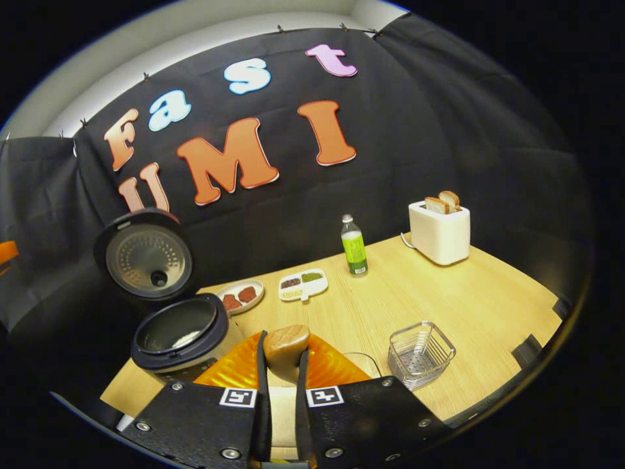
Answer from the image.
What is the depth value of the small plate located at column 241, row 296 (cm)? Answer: It's roughly 69.0cm from the lens.
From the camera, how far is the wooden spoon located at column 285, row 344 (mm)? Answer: About 101mm from the camera.
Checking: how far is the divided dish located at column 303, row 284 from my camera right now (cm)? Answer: Its depth is about 67.7cm.
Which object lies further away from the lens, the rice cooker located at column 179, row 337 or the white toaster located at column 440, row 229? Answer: I'd go with the white toaster.
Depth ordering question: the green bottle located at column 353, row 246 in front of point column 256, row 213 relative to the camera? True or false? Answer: true
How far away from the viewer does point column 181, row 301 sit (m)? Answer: That's 0.411m.
